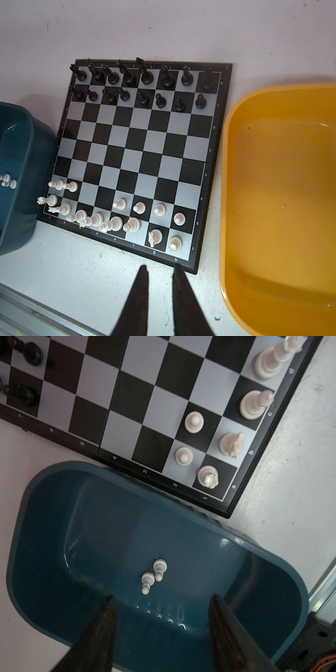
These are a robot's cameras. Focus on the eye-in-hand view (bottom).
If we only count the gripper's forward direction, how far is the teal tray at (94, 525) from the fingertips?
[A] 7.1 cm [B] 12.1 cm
[B]
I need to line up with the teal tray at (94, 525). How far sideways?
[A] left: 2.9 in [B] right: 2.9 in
[A]
